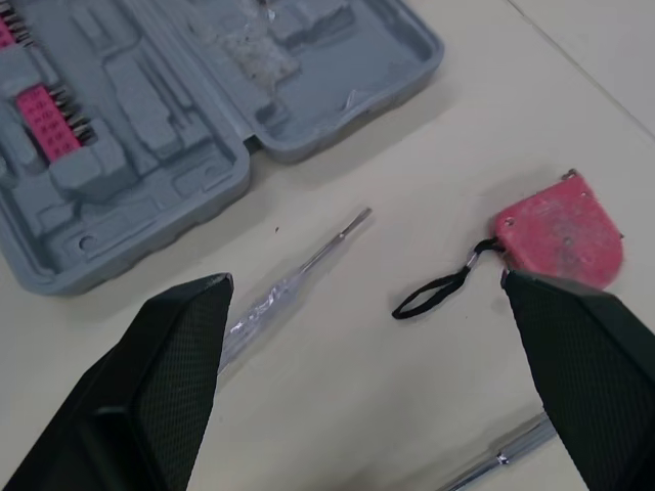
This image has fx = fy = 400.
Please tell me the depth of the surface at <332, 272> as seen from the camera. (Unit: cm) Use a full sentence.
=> Looking through the camera, the surface at <332, 272> is about 21.5 cm away.
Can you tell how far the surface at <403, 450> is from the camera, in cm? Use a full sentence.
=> Looking through the camera, the surface at <403, 450> is about 18.9 cm away.
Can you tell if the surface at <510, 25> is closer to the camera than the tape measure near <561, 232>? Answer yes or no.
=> No
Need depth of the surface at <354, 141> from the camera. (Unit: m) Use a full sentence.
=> The surface at <354, 141> is at a depth of 0.243 m.
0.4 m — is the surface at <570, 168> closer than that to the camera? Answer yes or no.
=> Yes
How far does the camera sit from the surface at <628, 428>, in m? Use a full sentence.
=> From the lens, the surface at <628, 428> is about 0.061 m away.
